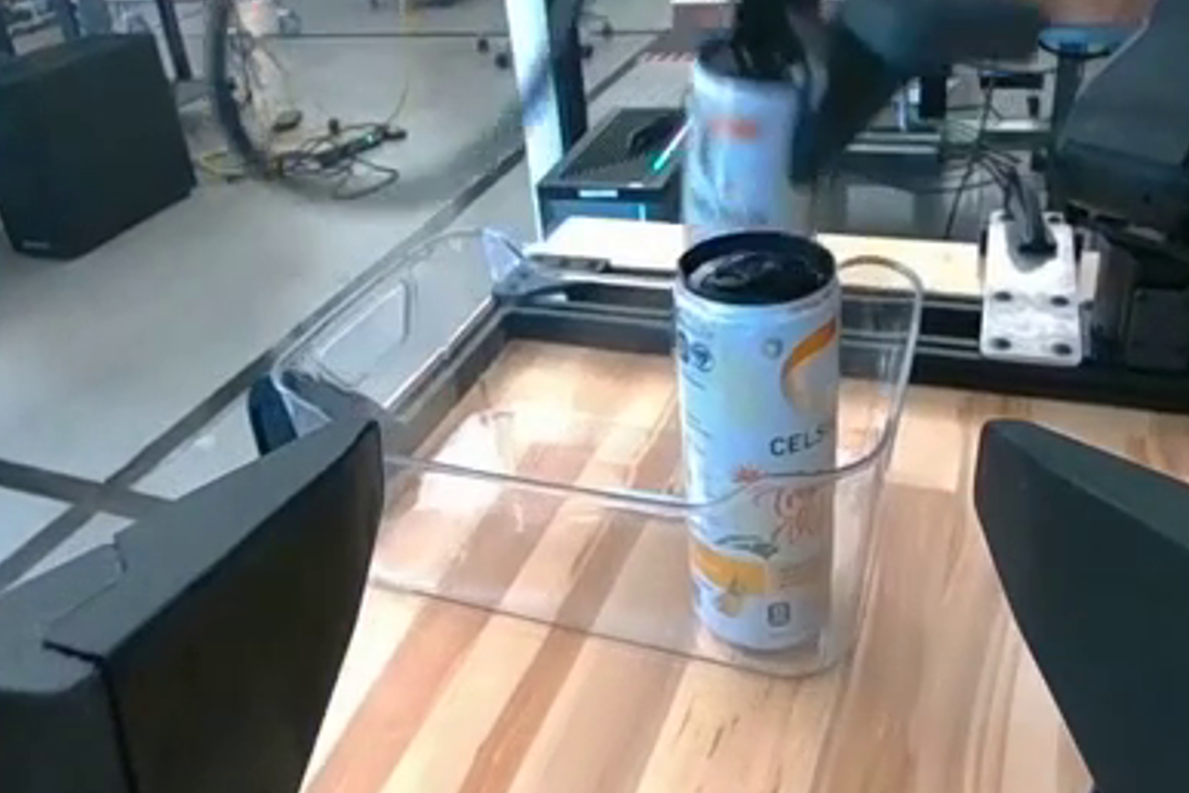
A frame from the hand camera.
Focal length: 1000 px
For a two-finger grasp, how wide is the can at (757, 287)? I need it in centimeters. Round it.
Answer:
around 5 centimeters
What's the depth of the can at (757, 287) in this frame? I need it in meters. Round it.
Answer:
around 0.33 meters
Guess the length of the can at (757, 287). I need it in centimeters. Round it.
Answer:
around 16 centimeters
